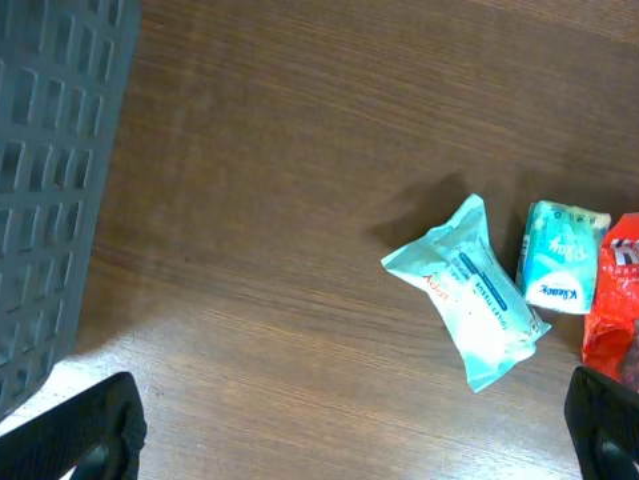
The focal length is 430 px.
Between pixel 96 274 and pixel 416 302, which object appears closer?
pixel 416 302

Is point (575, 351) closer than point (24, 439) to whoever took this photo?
No

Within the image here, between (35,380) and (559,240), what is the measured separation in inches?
15.30

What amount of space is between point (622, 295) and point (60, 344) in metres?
0.422

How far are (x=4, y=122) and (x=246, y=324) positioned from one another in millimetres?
209

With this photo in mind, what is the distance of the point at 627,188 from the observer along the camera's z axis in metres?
0.312

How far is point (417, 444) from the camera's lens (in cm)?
35.4

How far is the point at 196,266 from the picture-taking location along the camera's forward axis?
361 mm

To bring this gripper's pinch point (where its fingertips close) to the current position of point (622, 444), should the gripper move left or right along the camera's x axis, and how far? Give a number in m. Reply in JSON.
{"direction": "right", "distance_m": 0.045}

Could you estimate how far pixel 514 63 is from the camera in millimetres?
314

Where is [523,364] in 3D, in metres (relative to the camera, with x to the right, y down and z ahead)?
(0.166, 0.101, 0.336)

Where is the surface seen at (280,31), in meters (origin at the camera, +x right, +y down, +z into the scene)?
(-0.029, -0.159, 0.334)

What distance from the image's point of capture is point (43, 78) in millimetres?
244

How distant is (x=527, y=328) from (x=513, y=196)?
0.101 meters

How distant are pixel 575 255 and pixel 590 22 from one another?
17.6 cm

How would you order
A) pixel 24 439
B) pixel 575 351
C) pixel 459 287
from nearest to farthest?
pixel 24 439 → pixel 459 287 → pixel 575 351

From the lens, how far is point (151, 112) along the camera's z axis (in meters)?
0.352

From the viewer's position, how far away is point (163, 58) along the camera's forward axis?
0.346 metres

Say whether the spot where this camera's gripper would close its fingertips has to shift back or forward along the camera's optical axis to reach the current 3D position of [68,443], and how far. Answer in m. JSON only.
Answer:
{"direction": "back", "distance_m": 0.017}

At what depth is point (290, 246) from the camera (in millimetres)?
350

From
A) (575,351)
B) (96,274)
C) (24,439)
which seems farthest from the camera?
(96,274)

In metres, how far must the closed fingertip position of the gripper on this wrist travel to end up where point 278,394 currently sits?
0.288

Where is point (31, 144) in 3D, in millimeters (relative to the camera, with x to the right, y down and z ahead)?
(-156, -52, 249)

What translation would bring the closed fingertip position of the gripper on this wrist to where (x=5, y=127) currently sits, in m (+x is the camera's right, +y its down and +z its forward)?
(-0.162, -0.090, 0.131)

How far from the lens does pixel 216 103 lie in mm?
345

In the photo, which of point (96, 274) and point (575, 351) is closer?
point (575, 351)

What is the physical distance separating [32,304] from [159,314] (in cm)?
9.4
